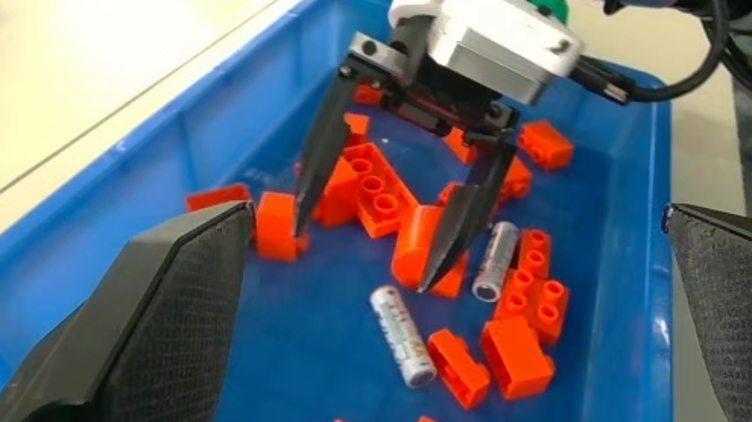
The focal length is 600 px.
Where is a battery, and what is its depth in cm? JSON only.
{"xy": [386, 302], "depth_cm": 25.4}
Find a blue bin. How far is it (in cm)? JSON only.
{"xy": [309, 365], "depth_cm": 24.1}
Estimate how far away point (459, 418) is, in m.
0.231
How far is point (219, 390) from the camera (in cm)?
8.6
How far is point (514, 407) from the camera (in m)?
0.238
